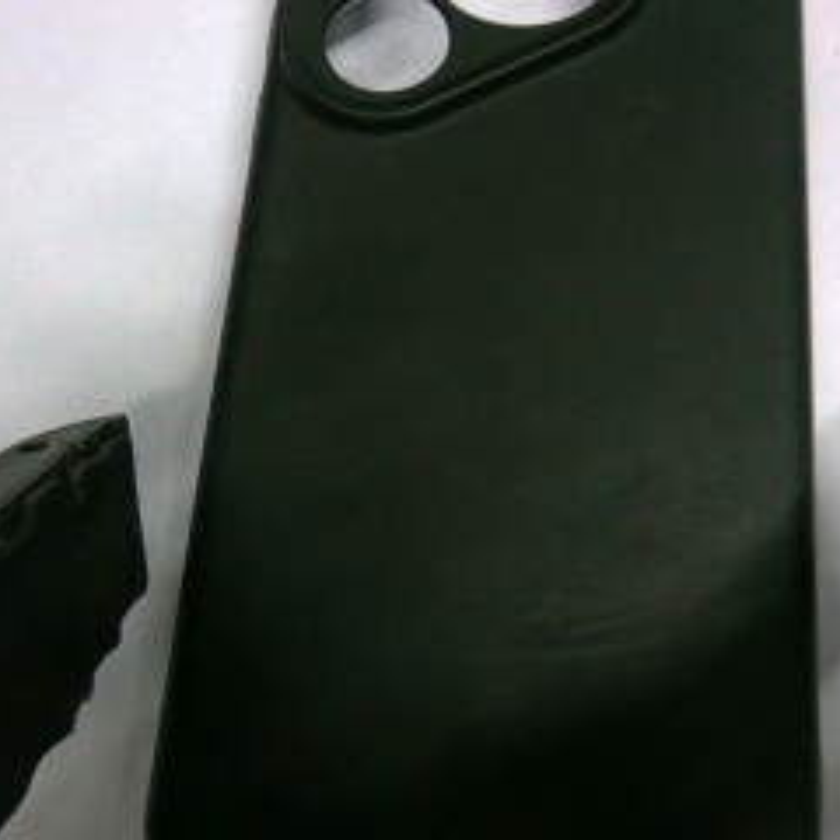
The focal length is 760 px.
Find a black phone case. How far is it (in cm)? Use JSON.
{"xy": [491, 656], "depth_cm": 9.4}
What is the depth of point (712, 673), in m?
0.092
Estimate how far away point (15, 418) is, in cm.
13.1
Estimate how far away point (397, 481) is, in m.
0.101
